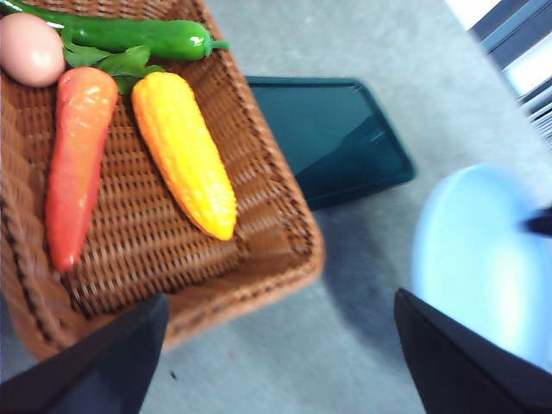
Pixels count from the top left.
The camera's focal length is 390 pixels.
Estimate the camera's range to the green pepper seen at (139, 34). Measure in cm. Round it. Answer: Roughly 32 cm.
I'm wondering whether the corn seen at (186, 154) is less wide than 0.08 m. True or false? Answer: True.
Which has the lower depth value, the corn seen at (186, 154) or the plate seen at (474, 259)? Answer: Closer: the corn
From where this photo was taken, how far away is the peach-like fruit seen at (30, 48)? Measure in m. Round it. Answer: The camera is 0.26 m from the peach-like fruit seen at (30, 48).
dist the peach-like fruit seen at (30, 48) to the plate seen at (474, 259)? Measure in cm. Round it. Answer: They're about 38 cm apart.
